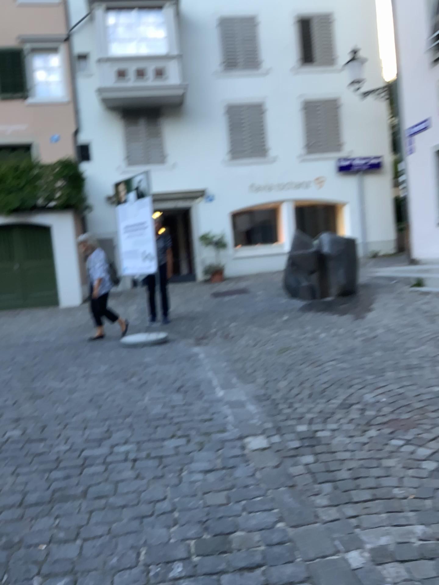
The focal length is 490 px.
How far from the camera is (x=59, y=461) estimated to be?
291 cm

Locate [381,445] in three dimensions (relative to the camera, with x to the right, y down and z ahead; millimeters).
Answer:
(911, 890, 2740)

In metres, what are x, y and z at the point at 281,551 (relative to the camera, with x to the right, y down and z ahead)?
(0.25, 1.05, 1.95)

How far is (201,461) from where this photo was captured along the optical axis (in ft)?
9.10

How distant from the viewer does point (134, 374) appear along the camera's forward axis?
15.0ft

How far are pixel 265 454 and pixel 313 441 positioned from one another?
0.32m

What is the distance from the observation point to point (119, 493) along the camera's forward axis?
8.18 ft

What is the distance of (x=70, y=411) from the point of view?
3.74 m

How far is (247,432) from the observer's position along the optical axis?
314cm

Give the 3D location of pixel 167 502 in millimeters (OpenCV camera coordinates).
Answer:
(-249, 1045, 2367)

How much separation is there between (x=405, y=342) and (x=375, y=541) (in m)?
3.11

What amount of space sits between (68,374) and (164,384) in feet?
3.56

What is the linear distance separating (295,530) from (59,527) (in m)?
1.07

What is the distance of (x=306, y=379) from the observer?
13.4 ft

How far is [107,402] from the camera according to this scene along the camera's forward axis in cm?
389

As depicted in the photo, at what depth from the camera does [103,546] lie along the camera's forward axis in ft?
6.82
